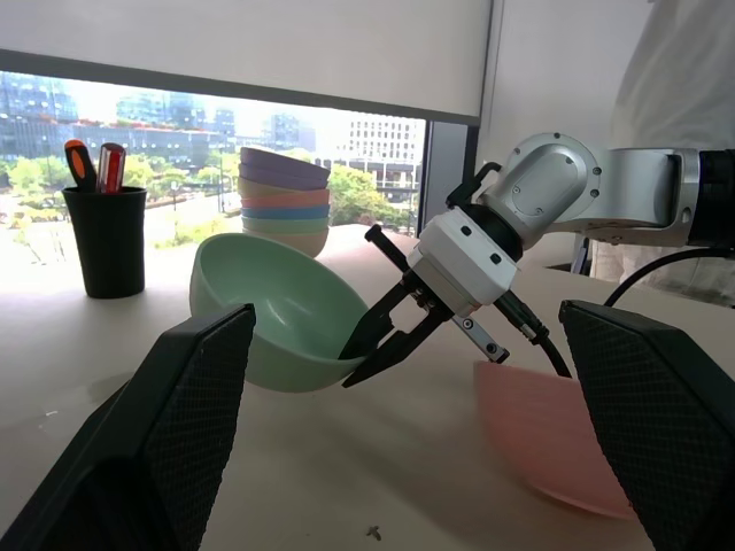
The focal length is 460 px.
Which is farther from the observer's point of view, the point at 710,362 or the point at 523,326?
the point at 523,326

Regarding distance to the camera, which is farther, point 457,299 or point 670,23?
point 670,23

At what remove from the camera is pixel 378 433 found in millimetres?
294

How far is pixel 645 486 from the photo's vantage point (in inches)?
2.90

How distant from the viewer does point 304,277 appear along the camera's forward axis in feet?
1.161

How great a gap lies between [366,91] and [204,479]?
39.24 inches

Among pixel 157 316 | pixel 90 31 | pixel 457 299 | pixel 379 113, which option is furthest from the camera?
pixel 379 113

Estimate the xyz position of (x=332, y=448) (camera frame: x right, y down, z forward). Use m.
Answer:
(-0.021, 0.106, 0.280)

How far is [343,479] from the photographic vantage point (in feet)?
0.838

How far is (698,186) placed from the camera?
0.261 m

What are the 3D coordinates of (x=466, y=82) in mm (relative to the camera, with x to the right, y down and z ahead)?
(268, -521, 1205)

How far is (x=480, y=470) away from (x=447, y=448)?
0.025m

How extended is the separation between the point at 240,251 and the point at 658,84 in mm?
786

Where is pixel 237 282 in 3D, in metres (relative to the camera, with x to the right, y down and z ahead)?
(-0.091, 0.004, 0.320)

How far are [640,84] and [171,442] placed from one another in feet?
3.084

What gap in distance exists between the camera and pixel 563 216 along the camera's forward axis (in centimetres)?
26.8

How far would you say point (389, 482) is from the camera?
0.255 meters

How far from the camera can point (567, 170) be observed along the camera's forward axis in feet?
0.843

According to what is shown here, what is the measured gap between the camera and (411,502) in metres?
0.242

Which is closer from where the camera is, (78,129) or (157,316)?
(157,316)

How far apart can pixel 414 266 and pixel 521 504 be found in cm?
14.1

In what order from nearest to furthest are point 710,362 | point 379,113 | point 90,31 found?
point 710,362, point 90,31, point 379,113

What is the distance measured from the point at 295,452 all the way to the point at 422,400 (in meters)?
0.102
